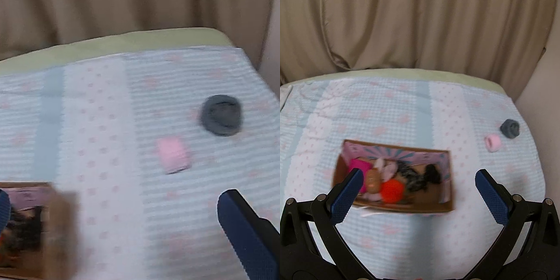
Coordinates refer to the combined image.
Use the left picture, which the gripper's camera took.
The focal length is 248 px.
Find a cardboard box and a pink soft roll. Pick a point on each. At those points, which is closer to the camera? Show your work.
Cardboard box: at (63, 233), depth: about 41.0 cm
Pink soft roll: at (172, 155), depth: about 45.1 cm
Comparison: 41.0 < 45.1
Closer: cardboard box
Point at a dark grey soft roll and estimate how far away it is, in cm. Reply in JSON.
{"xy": [222, 114], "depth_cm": 46.4}
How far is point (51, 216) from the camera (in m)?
0.38
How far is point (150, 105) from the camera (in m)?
0.60
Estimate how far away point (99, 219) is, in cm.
44.4
